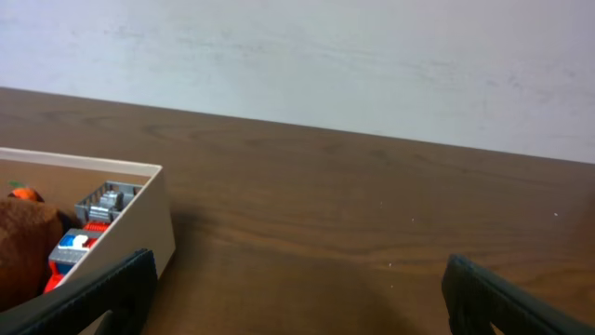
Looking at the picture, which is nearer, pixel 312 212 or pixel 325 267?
pixel 325 267

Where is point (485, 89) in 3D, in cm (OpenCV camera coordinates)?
(34.3, -13.7, 53.7)

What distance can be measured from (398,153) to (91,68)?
0.632 meters

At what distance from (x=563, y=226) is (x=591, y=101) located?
27.9 centimetres

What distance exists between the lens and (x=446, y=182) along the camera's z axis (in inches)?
18.68

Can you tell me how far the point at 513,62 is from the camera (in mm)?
511

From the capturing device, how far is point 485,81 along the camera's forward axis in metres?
0.530

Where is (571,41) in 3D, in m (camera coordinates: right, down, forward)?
(0.449, -0.203, 0.486)

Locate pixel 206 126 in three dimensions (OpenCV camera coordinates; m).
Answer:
(-0.167, -0.076, 0.573)

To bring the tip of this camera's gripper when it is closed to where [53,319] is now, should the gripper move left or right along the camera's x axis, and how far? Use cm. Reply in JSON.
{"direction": "left", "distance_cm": 4.7}

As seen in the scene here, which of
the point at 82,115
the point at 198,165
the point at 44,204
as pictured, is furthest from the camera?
the point at 82,115

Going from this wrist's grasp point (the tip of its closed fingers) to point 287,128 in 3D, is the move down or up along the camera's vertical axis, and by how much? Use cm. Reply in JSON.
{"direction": "up", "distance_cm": 10.8}

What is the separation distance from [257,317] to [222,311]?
0.031 meters

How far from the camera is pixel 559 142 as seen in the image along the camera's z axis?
0.569m

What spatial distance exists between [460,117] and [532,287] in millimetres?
343

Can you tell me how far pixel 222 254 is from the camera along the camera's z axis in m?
0.313

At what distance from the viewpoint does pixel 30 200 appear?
0.834 feet

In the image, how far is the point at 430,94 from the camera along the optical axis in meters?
0.553

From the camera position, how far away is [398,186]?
1.490 feet

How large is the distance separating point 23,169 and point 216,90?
1.233ft

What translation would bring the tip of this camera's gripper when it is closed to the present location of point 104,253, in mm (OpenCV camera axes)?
(-121, 21, 96)

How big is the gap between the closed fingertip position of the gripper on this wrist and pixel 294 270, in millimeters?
220

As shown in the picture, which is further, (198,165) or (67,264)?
(198,165)

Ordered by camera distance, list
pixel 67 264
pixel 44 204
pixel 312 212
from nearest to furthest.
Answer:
pixel 67 264
pixel 44 204
pixel 312 212

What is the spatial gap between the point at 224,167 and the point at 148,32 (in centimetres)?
31.9

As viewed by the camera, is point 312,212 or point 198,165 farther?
point 198,165

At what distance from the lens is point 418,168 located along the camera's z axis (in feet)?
1.657
